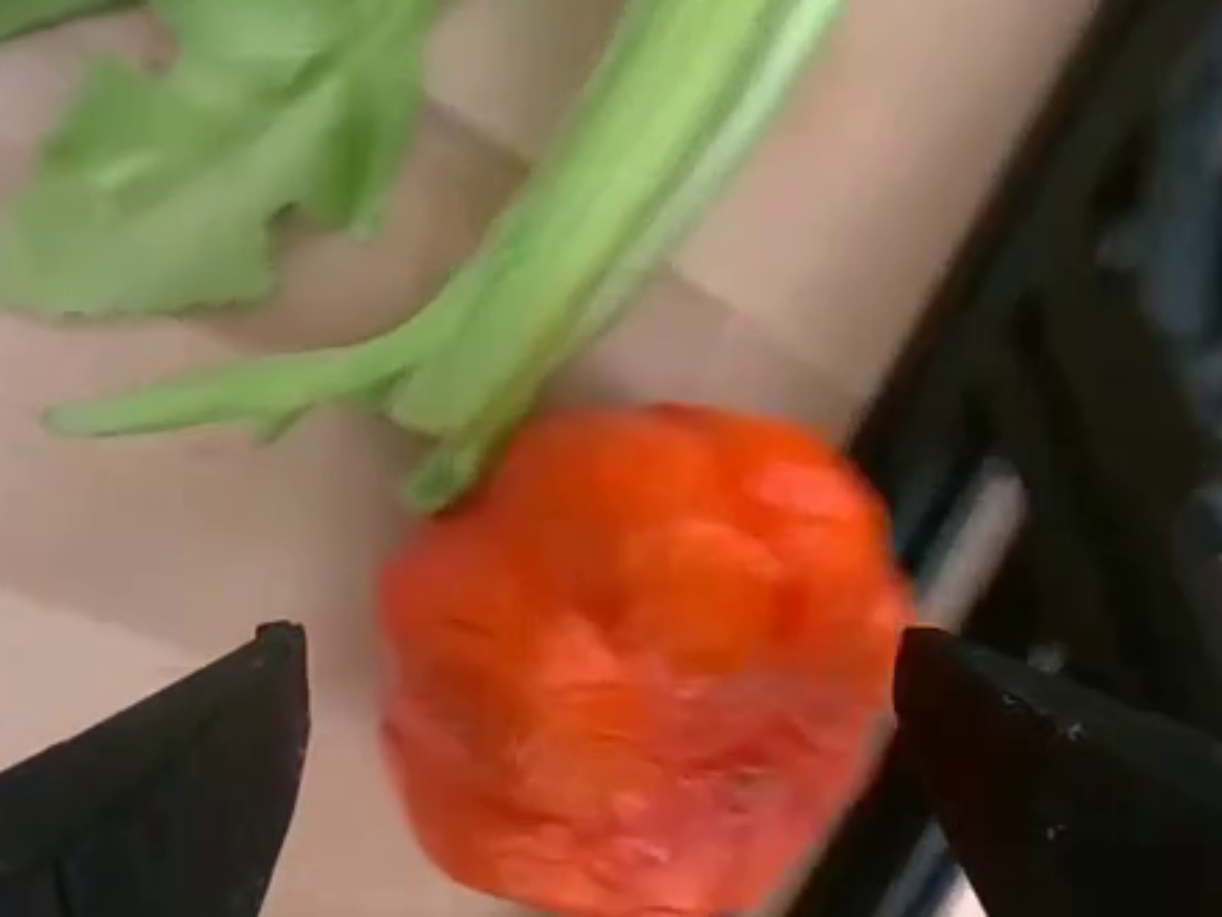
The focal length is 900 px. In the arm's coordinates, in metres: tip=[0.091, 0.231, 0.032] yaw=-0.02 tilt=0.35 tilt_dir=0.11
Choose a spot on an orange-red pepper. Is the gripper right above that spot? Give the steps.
Orange-red pepper: at (629, 668)
Where the gripper would land: (606, 642)
Error right in the image ~ 0.003 m
Error up in the image ~ -0.004 m
Image right, in the arm's axes = (cos(yaw), sin(yaw)) = (cos(-0.02), sin(-0.02)) = (1.000, -0.020)
Image up, in the arm's axes = (-sin(yaw), cos(yaw)) = (0.020, 1.000)
Move = error right * image right + error up * image up = 0.003 * (1.000, -0.020) + (-0.004) * (0.020, 1.000) = (0.003, -0.004) m
Target = tip + move = (0.091, 0.231) + (0.003, -0.004) = (0.094, 0.227) m
Length of the move = sqrt(0.003**2 + (-0.004)**2) = 0.005 m
Lined up (within 0.02 m)? 0.005 < 0.02, so yes
